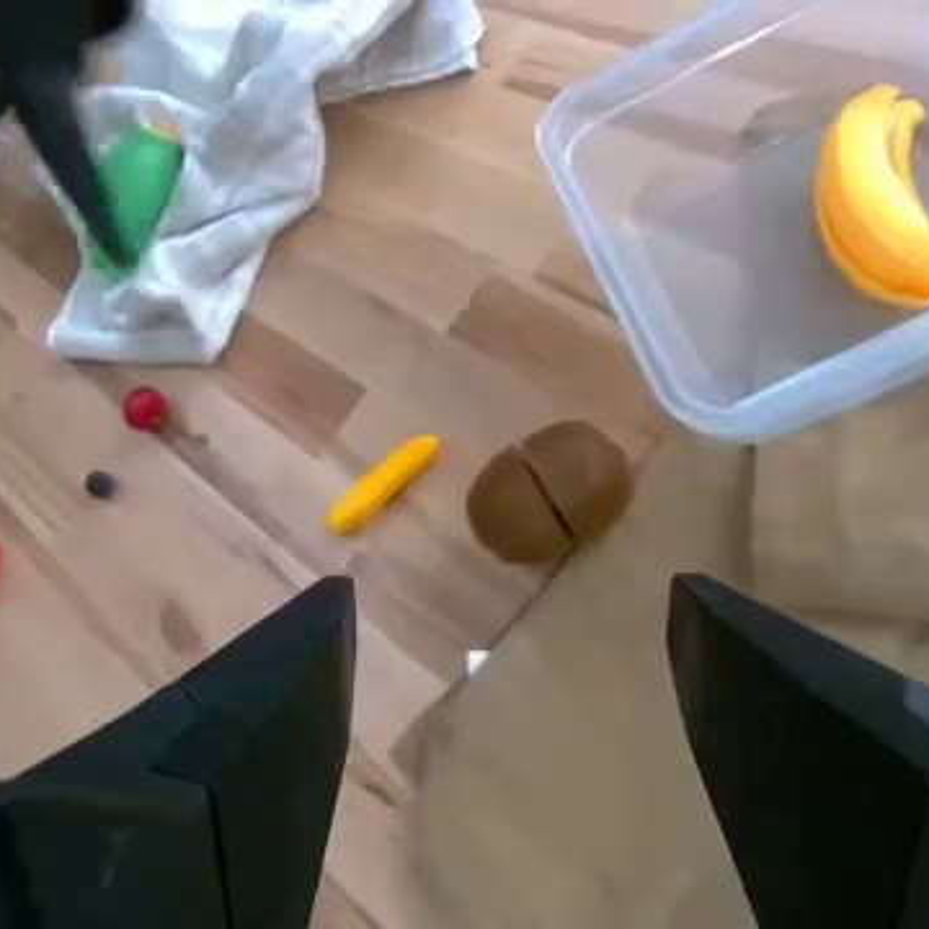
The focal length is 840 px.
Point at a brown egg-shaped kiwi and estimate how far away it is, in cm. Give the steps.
Location: (512, 514)
Endpoints: (483, 468), (538, 561)
Span in the image = √((538 − 483)² + (561 − 468)²) = 108 px
Physical span ≈ 4.3 cm
Distance = focal length × physical span ÷ span in the image = 840 × 4.3 ÷ 108 = 33.4 cm
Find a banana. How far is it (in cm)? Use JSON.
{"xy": [883, 246], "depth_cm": 31.5}
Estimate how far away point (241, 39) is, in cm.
47.6
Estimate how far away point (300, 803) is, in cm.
7.9
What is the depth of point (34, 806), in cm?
3.8
